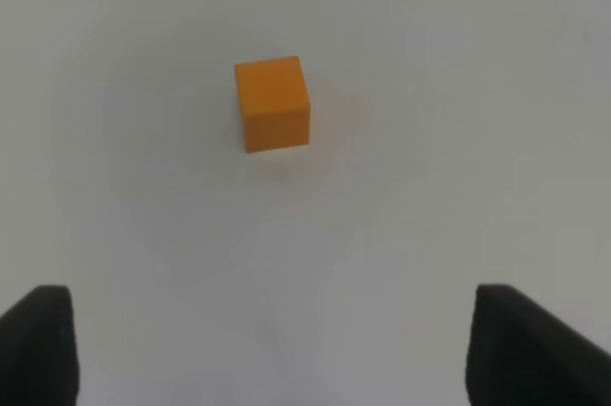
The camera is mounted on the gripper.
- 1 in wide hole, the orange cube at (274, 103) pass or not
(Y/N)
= N
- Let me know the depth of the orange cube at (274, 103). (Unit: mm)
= 373
